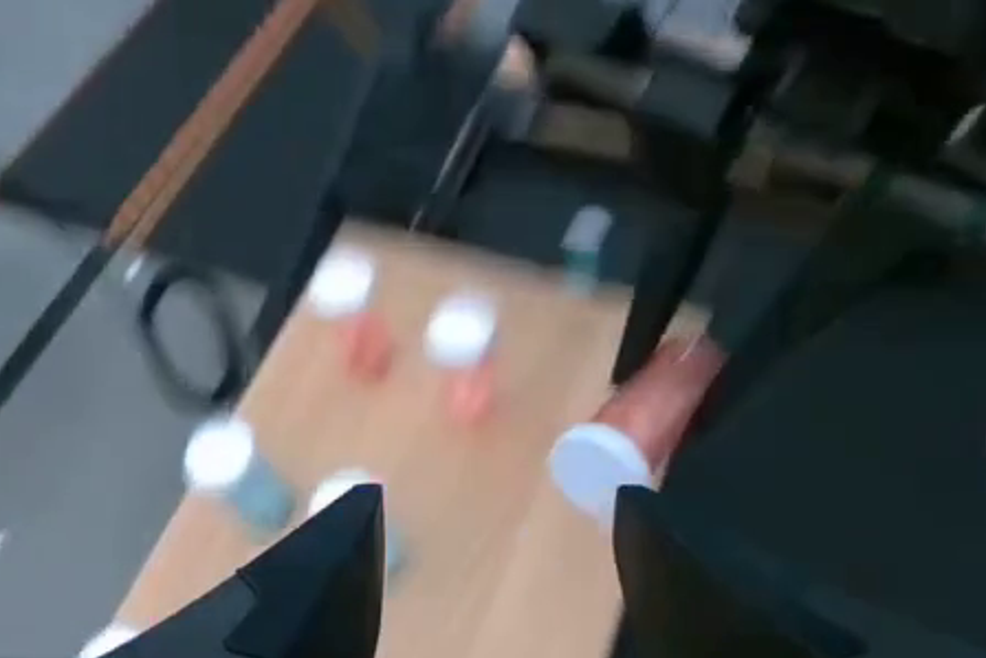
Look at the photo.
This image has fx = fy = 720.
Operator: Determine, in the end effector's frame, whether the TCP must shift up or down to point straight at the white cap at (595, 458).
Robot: The gripper should go down.
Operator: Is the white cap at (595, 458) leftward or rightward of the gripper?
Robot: That's right.
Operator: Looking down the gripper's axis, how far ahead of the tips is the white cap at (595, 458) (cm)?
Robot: The white cap at (595, 458) is 8.7 centimeters ahead.
